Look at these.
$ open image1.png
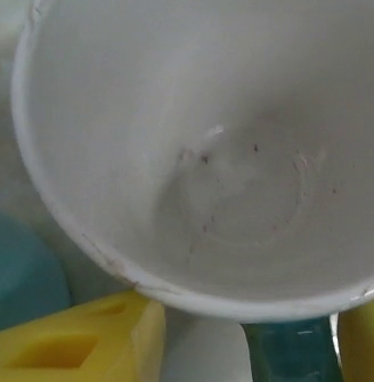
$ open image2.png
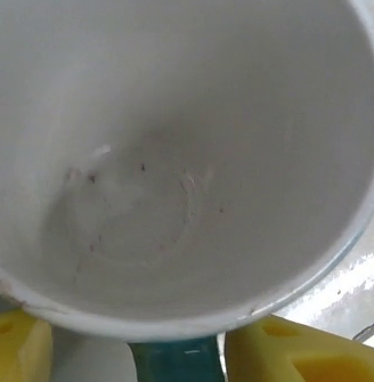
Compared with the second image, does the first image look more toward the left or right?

Left.

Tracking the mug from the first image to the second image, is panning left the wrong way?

No.

